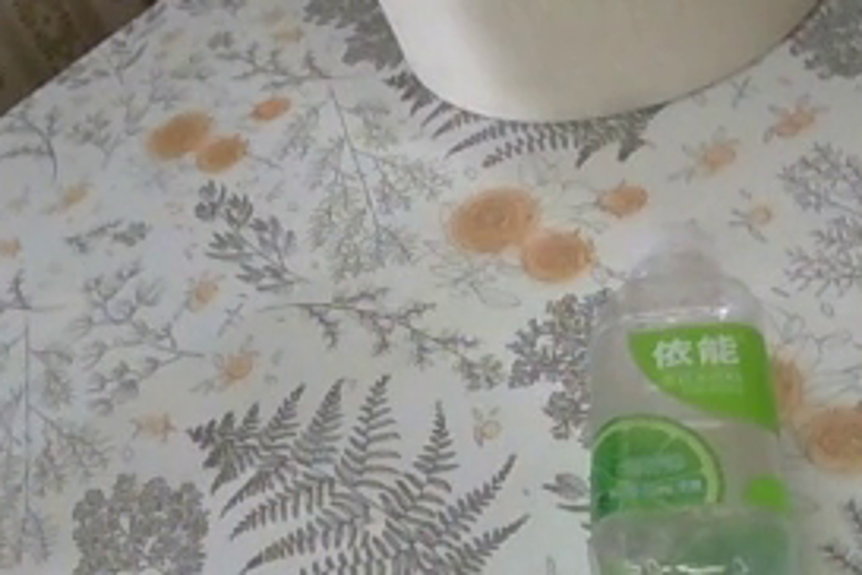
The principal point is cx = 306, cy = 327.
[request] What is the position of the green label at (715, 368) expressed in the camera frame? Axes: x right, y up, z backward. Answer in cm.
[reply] 12.8, -1.3, -38.4
